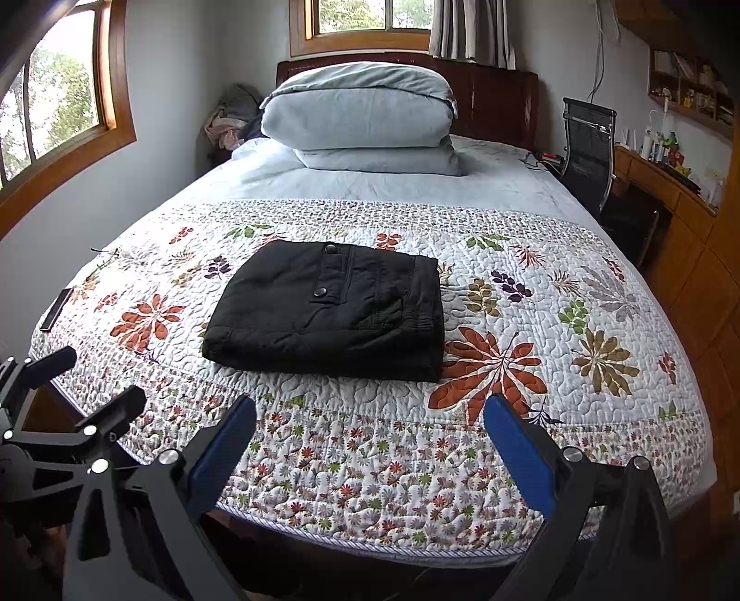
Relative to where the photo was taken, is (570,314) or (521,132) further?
(521,132)

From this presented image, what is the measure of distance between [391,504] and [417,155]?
1.025 meters

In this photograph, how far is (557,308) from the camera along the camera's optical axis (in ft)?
1.402

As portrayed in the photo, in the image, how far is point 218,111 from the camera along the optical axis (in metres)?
1.479

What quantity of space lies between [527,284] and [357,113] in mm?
799

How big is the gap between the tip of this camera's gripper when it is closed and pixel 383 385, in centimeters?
22.8

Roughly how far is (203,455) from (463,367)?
13.45 inches

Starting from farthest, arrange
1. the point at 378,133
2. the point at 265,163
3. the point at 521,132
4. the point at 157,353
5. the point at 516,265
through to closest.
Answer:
the point at 521,132, the point at 265,163, the point at 378,133, the point at 516,265, the point at 157,353

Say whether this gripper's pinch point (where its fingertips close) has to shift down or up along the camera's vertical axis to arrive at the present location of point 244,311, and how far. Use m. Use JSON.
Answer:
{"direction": "up", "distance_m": 0.041}

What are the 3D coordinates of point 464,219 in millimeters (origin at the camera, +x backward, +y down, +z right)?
(-679, -245, 246)

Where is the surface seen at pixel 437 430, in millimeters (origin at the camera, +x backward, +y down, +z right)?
(-304, 134, 79)

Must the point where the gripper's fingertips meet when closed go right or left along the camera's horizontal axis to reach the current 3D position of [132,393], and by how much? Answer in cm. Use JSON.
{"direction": "left", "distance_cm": 13.2}

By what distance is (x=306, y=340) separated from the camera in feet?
1.045

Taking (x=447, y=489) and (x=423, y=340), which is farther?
(x=423, y=340)

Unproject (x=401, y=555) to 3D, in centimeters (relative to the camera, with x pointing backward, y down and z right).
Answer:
(-21.5, 25.2, 3.3)

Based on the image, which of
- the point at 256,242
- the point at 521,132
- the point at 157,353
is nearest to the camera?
the point at 157,353

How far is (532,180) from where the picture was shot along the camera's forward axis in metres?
0.956

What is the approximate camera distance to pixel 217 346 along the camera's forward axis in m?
0.331

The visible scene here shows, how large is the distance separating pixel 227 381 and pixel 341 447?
184 mm

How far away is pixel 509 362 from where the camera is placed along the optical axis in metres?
0.361

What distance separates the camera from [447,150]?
0.899 meters

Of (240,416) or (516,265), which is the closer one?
(240,416)

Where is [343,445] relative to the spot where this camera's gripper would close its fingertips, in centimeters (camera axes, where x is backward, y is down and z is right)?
(-16.7, 11.1, -3.1)

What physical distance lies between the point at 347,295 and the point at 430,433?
8.03 inches

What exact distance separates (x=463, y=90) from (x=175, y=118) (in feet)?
6.242

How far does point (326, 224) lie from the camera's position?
0.698 metres

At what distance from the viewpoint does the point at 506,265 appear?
0.528 meters
